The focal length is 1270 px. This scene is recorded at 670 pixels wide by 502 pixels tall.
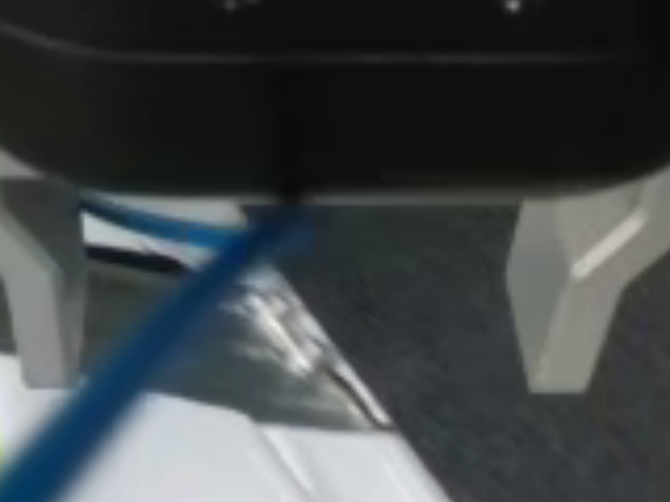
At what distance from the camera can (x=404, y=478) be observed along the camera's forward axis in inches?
24.09

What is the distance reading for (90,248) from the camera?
542 millimetres

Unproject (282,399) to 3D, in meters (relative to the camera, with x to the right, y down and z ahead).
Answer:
(-0.024, 0.068, 0.576)

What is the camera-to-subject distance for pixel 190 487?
1.472ft

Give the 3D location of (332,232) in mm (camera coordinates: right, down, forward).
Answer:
(-1, -10, 648)

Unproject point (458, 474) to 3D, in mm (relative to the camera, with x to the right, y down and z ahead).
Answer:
(59, 108, 618)

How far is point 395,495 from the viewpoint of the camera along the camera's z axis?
0.590 meters

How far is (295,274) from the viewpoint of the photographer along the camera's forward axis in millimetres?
660

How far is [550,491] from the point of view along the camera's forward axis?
598 mm

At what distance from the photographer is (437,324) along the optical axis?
617mm

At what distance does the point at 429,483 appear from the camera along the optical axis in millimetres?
629

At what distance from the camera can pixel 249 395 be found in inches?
21.65
